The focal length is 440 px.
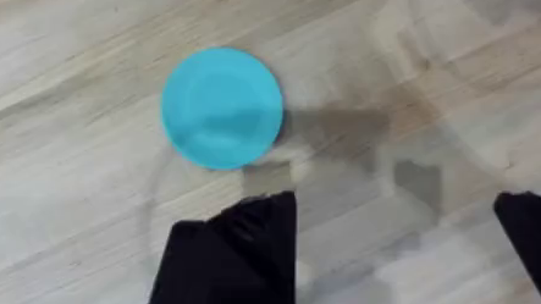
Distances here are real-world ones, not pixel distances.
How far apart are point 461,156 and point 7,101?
438mm

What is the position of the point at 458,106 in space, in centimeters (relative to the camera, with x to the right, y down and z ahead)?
(18.5, -4.4, 42.9)

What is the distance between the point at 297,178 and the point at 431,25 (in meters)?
0.199

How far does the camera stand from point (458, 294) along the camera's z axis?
42.4 centimetres

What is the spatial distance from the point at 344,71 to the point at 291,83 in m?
0.054

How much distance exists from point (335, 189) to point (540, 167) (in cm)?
20.5

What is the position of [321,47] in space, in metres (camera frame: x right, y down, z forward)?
(0.050, -0.101, 0.433)

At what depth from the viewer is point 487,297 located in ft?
1.390

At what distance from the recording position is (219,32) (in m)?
0.436

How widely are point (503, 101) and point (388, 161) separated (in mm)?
128

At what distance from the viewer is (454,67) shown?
0.430 meters

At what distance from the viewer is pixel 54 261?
17.05 inches

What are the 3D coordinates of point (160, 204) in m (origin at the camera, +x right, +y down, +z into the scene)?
(-0.105, 0.051, 0.432)

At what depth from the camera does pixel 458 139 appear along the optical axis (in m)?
0.428

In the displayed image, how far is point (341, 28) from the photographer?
43.3 cm

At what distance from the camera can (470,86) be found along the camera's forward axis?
429 millimetres

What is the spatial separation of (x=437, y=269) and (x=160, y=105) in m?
0.311

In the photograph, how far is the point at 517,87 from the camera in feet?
1.405
